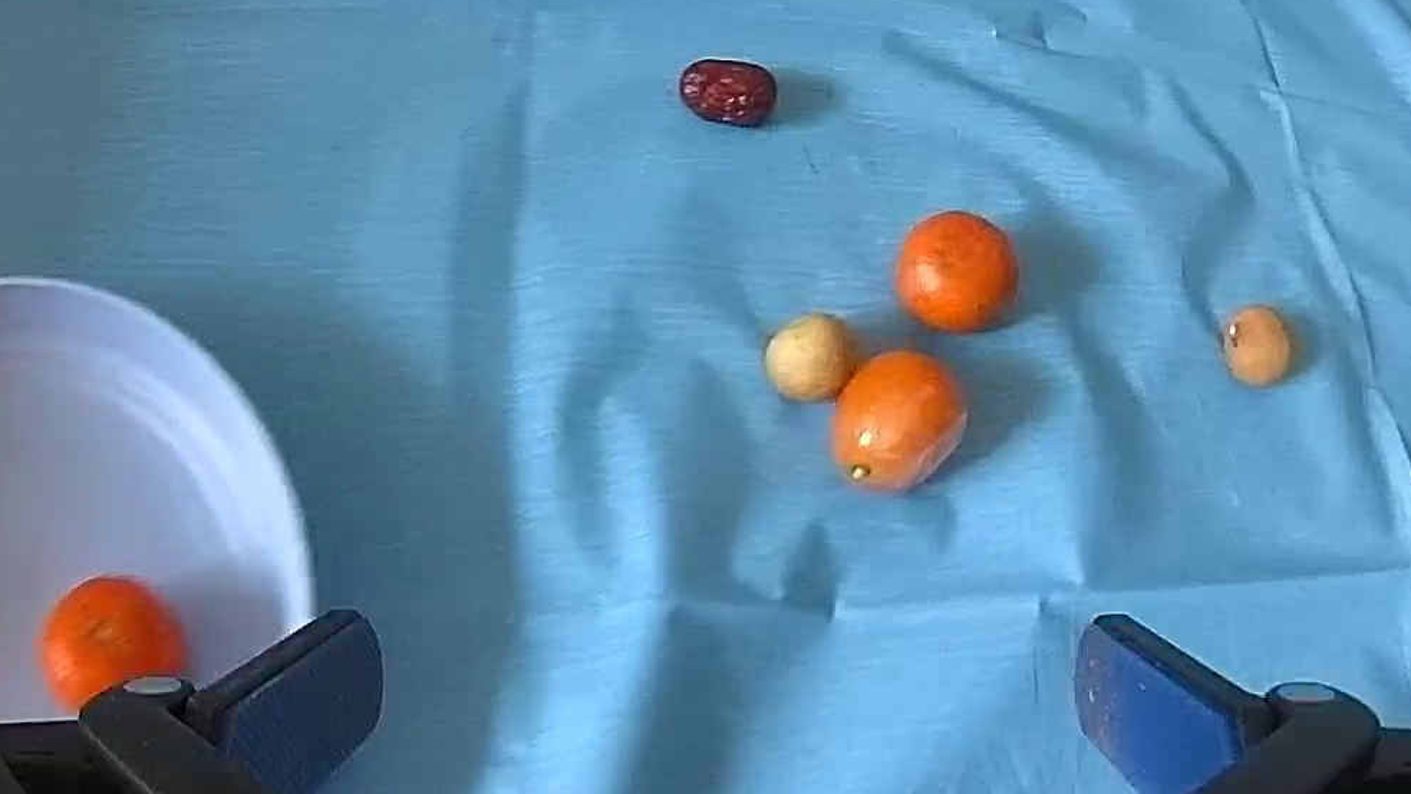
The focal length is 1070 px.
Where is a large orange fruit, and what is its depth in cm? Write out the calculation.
Location: (953, 270)
Edges: (896, 272), (1018, 272)
Size in the image = 1018 - 896 = 122 px
Real size ≈ 3.7 cm
Distance = focal length × real size / size in the image = 1070 × 3.7 / 122 = 32.5 cm
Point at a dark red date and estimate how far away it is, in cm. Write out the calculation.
Location: (714, 89)
Edges: (679, 84), (776, 98)
Size in the image = √((776 - 679)² + (98 - 84)²) = 98 px
Real size ≈ 3.2 cm
Distance = focal length × real size / size in the image = 1070 × 3.2 / 98 = 34.9 cm
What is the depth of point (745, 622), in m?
0.271
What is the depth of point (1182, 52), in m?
0.410
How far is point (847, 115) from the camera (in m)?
0.361
